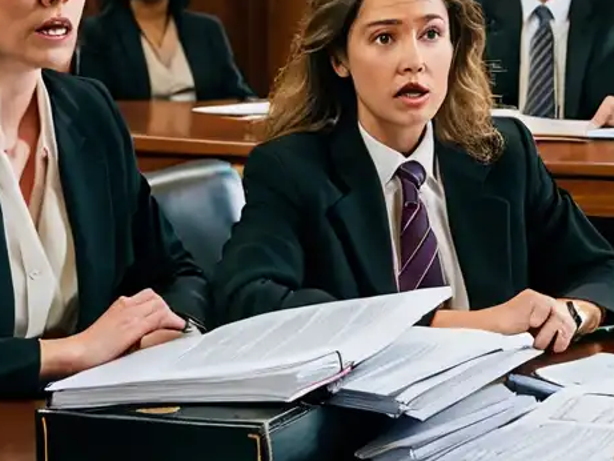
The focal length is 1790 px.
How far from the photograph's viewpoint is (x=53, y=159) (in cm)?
273

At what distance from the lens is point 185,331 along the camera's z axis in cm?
246

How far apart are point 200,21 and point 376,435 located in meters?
5.02

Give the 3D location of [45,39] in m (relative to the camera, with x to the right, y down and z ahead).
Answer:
(-0.38, -0.28, 2.67)

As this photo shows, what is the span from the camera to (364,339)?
1886mm

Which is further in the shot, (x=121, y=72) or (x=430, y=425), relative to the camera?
(x=121, y=72)

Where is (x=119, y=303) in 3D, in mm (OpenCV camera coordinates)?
(-254, 98, 2454)

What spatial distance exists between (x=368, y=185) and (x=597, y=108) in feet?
9.26

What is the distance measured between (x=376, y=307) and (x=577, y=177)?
96.9 inches

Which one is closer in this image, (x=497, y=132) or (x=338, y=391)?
(x=338, y=391)

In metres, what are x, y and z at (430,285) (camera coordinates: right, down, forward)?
(0.20, 0.09, 2.86)

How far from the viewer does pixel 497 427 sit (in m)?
2.03

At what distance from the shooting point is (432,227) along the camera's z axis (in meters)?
2.91

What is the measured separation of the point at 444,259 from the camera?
2913 mm

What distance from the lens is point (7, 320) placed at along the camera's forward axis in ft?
8.69

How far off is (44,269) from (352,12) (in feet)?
2.27

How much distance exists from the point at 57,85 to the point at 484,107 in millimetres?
717

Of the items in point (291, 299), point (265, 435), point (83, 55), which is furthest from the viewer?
point (83, 55)

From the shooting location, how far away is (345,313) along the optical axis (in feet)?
6.67

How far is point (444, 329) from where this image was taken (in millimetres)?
2138

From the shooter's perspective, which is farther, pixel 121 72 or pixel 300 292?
pixel 121 72

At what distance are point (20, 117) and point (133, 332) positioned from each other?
0.51m

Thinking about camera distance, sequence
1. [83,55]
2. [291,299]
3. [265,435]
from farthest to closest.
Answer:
1. [83,55]
2. [291,299]
3. [265,435]
